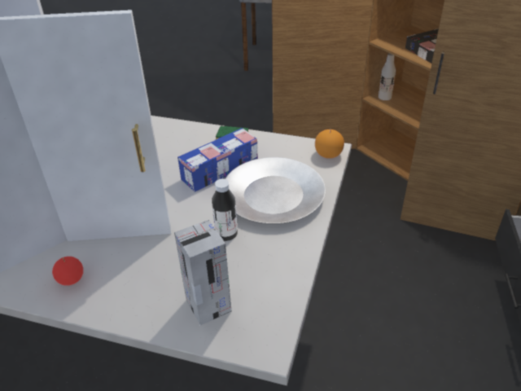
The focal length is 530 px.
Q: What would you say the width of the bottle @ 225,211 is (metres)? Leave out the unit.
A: 0.05
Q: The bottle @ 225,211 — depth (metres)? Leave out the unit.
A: 1.17
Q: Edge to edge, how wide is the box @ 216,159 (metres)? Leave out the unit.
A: 0.10
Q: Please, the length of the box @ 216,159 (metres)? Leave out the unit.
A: 0.22
